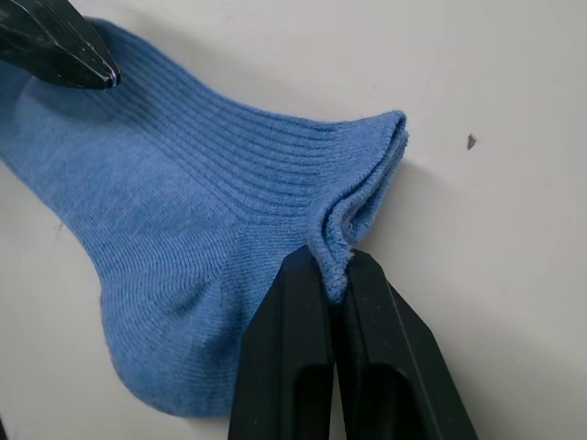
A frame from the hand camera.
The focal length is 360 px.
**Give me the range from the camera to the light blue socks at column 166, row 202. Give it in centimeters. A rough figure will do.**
Approximately 12 centimeters.

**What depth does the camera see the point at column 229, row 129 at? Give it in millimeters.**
129 millimeters from the camera.

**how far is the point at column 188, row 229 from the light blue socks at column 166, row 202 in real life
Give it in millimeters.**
My estimate is 15 millimeters.

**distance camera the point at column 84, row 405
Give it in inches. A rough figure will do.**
3 inches.

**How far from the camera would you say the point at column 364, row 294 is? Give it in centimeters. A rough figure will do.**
I'd say 7 centimeters.

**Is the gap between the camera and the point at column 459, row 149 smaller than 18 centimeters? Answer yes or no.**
Yes

